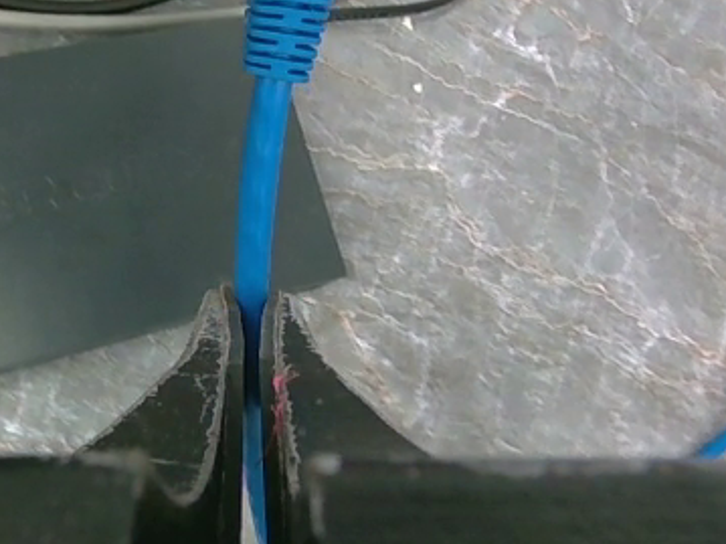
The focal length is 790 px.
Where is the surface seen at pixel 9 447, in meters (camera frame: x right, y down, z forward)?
(-0.113, 0.056, 0.245)

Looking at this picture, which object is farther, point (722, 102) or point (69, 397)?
point (722, 102)

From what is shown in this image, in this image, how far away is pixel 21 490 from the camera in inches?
1.30

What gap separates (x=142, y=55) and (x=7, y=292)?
9.0cm

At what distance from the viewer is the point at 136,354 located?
264 millimetres

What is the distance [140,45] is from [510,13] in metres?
0.169

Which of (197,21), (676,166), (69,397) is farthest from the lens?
(676,166)

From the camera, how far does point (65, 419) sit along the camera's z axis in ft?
0.829

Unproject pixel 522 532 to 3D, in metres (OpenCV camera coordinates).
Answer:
(0.006, 0.011, 0.035)

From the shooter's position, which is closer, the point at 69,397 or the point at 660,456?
the point at 69,397

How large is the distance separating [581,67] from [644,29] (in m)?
0.043

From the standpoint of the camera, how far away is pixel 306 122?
0.302 meters

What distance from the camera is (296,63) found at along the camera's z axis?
119mm

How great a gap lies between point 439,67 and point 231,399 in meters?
0.255

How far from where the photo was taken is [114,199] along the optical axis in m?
0.246

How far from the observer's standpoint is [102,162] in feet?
0.808

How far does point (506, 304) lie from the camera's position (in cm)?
31.9

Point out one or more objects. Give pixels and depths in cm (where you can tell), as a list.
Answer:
- blue cable [267,150]
- flat black switch [59,221]: 23.9 cm
